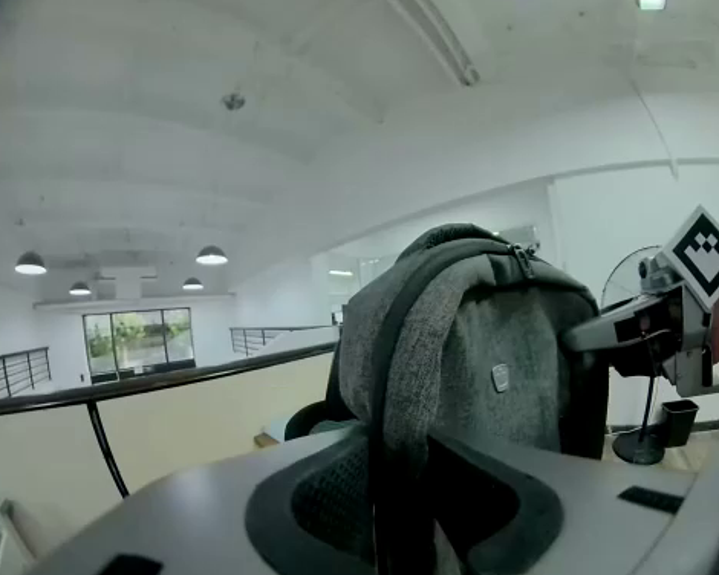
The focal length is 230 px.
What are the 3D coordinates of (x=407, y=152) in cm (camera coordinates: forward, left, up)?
(239.5, -49.5, 153.0)

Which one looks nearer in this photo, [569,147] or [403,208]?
[569,147]

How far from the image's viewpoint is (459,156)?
1987mm

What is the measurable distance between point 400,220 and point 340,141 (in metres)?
1.650

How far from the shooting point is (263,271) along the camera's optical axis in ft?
16.274

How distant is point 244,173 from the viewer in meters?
3.559

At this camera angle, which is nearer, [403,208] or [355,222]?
[403,208]

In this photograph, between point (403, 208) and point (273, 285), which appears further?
point (273, 285)

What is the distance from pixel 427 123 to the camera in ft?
7.238

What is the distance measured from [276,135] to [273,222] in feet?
6.191

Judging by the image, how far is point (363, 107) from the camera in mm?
2472

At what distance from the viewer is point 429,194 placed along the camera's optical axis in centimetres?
224.5

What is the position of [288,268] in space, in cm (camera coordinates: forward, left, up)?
(462.5, 141.9, 39.1)

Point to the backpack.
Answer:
(502, 370)

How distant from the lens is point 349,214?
305.1 centimetres

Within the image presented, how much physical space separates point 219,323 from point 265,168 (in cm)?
492.9

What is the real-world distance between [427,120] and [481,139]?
0.702 metres

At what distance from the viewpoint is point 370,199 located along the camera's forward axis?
2784 millimetres
